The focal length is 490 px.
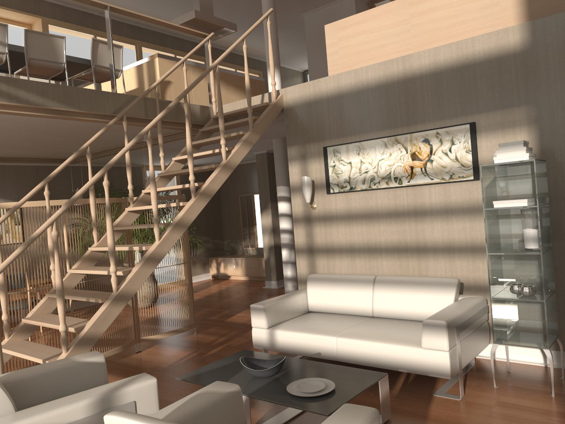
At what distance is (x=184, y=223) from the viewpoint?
4.18 metres

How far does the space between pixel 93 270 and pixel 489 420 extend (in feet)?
10.3

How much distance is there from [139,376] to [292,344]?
1.69 meters

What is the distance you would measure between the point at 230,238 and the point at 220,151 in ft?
19.7

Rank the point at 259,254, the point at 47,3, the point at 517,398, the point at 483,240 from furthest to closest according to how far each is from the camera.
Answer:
the point at 259,254, the point at 47,3, the point at 483,240, the point at 517,398

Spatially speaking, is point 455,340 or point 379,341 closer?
point 455,340

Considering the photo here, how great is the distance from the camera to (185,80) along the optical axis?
5.53 metres

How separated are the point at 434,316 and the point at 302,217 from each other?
219 cm

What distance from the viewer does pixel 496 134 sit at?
4014mm

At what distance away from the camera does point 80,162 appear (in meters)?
7.36

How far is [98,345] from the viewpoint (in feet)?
18.3

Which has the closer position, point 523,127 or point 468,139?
point 523,127

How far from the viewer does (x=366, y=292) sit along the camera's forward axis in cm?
431

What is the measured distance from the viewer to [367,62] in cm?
491

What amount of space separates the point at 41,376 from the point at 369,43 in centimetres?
404

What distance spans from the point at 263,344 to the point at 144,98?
9.40 feet

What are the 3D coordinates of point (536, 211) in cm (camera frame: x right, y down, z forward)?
(178, 0, 344)

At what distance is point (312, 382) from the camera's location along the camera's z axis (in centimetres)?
304

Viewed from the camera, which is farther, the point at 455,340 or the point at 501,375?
the point at 501,375

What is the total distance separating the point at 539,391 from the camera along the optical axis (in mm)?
3384

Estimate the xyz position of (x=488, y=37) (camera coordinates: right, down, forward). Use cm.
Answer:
(169, -143, 401)

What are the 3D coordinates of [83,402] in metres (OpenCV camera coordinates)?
(-0.94, 0.90, 2.32)

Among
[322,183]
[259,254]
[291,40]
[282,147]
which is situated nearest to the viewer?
[322,183]
